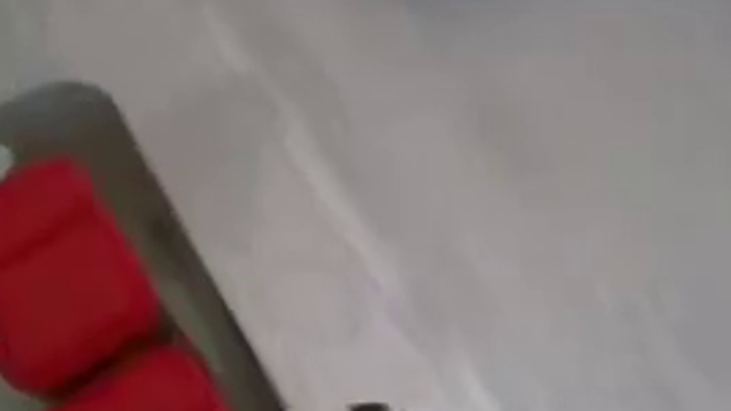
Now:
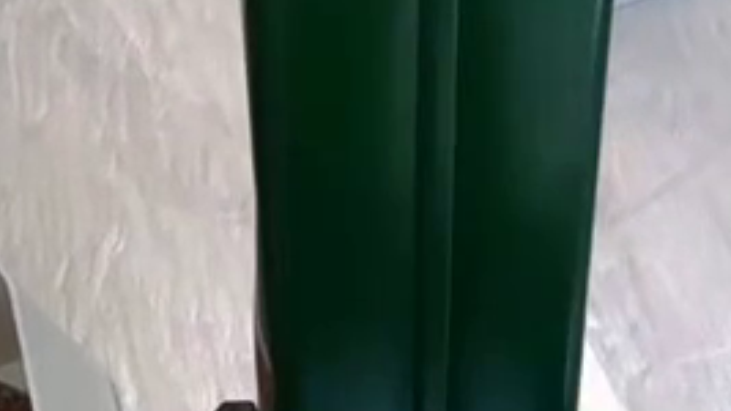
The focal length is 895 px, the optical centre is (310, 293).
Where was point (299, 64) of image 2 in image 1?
moved
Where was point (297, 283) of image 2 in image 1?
moved
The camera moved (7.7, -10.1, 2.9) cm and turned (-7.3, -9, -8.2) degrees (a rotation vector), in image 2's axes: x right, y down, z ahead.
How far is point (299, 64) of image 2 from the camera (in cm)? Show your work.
Same point in image 1: it moved, so can't triangulate
Depth by eye ≈ 7.3 cm
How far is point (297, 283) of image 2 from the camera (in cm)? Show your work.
Same point in image 1: it moved, so can't triangulate
Depth by eye ≈ 7.8 cm
